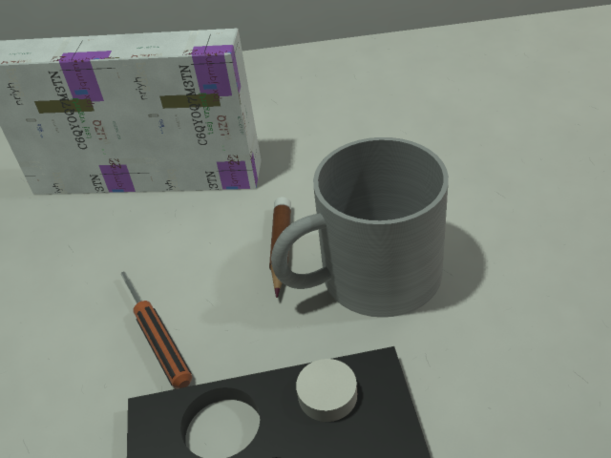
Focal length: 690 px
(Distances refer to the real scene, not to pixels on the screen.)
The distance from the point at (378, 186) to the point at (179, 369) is 182 mm.
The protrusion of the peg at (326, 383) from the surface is 12 mm.
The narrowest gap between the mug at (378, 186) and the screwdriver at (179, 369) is 78 mm.
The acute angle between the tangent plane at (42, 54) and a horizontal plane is 0°.
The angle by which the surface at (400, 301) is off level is 90°.
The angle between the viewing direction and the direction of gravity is 46°.
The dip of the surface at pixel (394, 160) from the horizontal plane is 90°.
